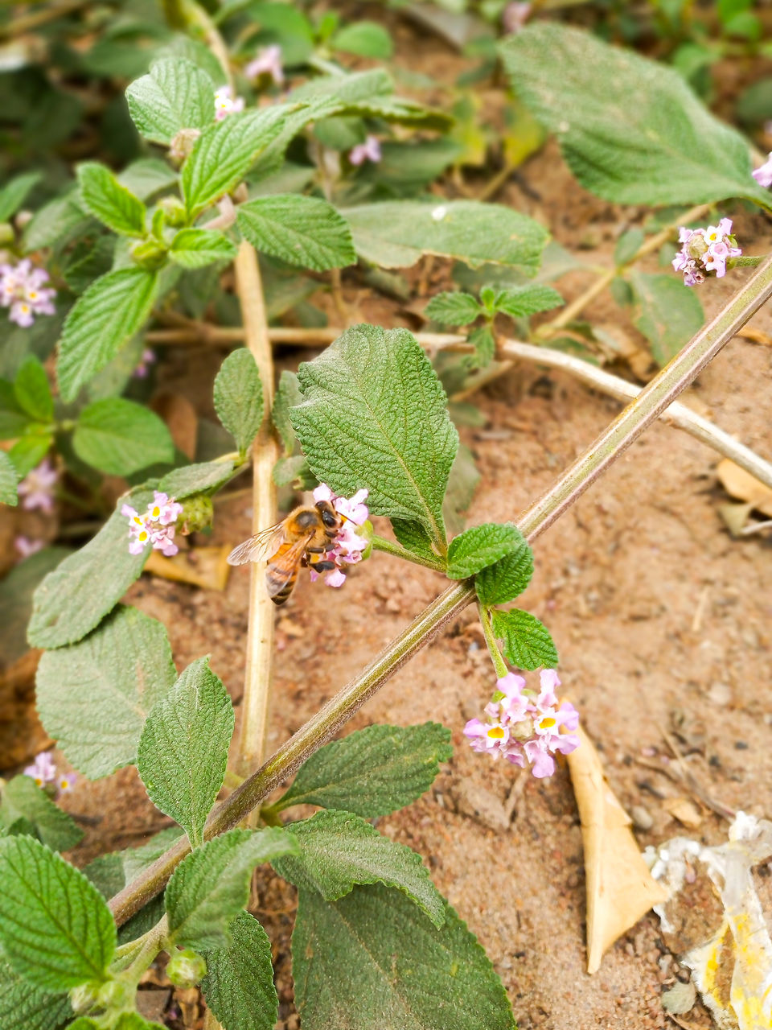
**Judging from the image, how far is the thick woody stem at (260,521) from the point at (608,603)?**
Approx. 2.2 inches.

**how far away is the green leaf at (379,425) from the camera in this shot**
Approx. 6.7 inches.

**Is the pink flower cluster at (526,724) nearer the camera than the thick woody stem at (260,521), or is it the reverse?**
The pink flower cluster.

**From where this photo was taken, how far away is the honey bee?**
Approx. 6.6 inches.

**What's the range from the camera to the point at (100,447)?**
Approx. 8.6 inches.

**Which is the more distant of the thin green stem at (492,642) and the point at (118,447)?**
The point at (118,447).

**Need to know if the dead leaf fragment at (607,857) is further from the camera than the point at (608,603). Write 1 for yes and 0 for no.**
0

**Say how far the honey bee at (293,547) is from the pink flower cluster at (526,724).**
Approx. 1.4 inches.

